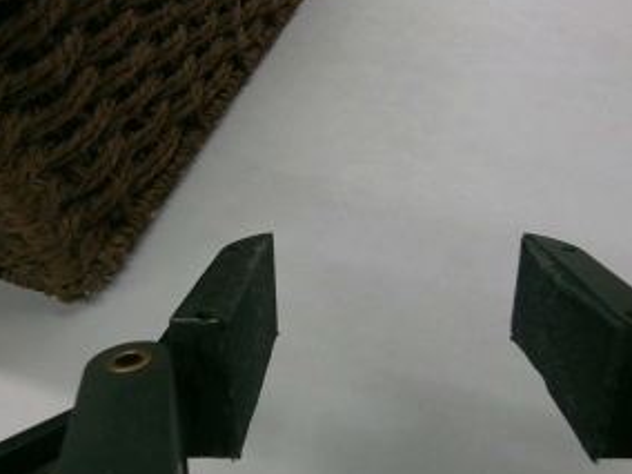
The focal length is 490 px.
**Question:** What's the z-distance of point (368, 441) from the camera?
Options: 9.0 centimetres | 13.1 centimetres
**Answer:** 13.1 centimetres

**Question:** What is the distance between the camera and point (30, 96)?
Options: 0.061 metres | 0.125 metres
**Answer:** 0.125 metres

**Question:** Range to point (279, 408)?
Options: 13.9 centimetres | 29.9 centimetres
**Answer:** 13.9 centimetres

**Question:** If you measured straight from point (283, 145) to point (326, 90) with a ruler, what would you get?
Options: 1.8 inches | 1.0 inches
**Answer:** 1.8 inches

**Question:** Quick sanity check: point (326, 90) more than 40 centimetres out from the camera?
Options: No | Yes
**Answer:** No

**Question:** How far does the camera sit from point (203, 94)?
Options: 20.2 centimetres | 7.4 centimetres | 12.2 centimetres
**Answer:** 20.2 centimetres

